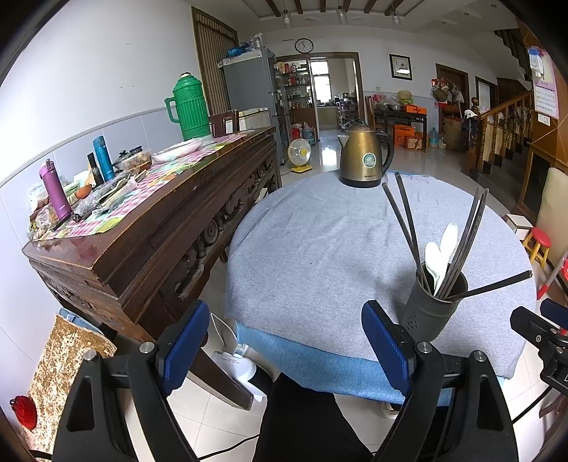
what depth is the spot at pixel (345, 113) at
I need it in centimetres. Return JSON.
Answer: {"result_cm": 412.3}
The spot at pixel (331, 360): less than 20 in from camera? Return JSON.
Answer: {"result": true}
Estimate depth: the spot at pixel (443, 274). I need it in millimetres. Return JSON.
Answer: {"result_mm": 243}
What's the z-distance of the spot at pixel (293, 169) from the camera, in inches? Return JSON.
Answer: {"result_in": 108.3}
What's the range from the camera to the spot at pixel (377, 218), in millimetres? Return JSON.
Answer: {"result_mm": 534}
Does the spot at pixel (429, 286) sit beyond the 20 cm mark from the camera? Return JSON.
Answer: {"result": true}
